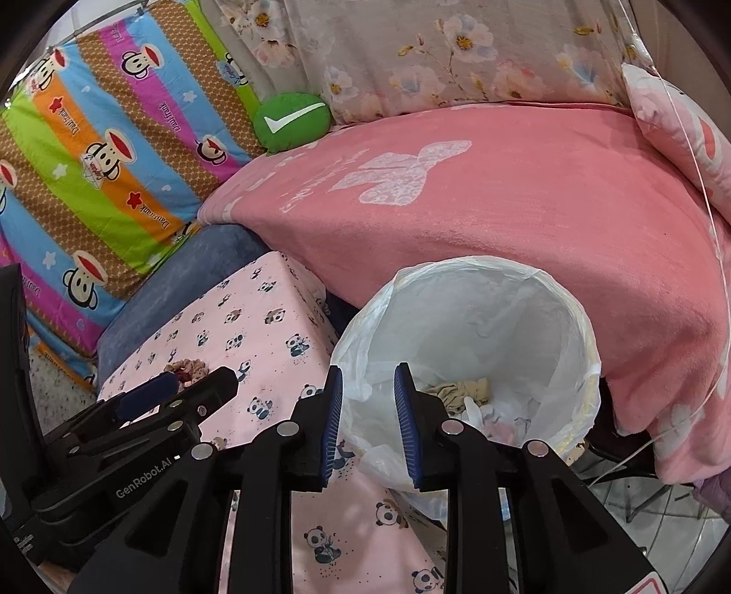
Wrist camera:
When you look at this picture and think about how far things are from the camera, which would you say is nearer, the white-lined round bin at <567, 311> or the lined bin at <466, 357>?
the white-lined round bin
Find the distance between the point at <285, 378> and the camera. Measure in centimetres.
30.6 cm
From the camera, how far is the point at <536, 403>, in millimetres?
330 mm
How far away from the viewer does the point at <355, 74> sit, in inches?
31.7 in
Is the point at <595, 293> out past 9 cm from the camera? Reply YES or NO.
YES
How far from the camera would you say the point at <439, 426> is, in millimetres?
79 mm
